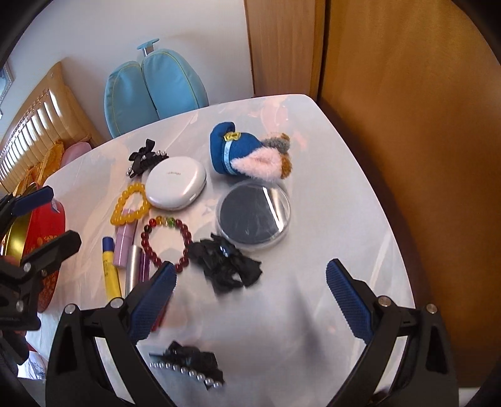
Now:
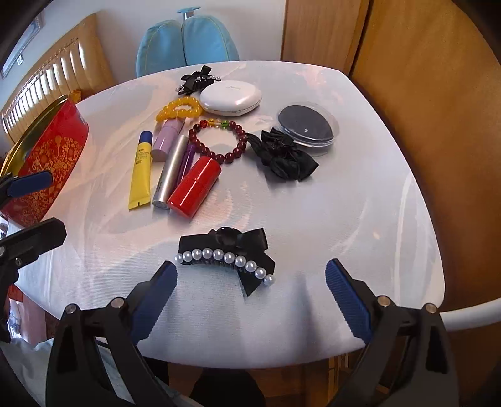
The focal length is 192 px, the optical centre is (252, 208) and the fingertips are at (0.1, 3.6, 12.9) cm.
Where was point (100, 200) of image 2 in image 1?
[88, 300]
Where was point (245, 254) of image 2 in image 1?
[195, 369]
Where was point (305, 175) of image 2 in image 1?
[251, 282]
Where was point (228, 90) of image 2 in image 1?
[169, 178]
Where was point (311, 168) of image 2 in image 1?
[255, 276]
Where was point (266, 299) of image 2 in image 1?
[223, 390]
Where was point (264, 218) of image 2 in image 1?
[214, 330]
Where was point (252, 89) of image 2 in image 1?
[194, 170]
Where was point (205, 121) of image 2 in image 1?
[153, 219]
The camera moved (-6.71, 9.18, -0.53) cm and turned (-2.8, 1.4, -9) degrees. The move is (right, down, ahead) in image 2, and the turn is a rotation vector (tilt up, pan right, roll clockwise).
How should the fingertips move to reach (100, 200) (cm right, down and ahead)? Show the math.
Same point in image 1: (88, 300)
Lens distortion: too large to triangulate
Depth by eye ≈ 17.2 cm
Right of the camera ≈ -17.8 cm
Down from the camera ≈ -1.0 cm
Offset = (right, down, depth) − fingertips = (-17.8, -1.0, 17.2) − (0.1, 3.6, 12.9) = (-17.9, -4.6, 4.3) cm
Is that point where the fingertips would close? no
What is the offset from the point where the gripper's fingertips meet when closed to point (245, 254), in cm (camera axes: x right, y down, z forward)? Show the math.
Same point in image 1: (195, 369)
Lens distortion: too large to triangulate
Depth by eye ≈ 12.7 cm
Right of the camera = (x − centre x) × depth / focal length = (245 − 252) × 12.7 / 192 = -0.5 cm
Down from the camera = (y − centre y) × depth / focal length = (254 − 208) × 12.7 / 192 = 3.0 cm
Offset = (right, down, depth) − fingertips = (-0.5, 3.0, 12.7) − (0.1, 3.6, 12.9) = (-0.6, -0.6, -0.2) cm
Is that point where the fingertips would close? yes
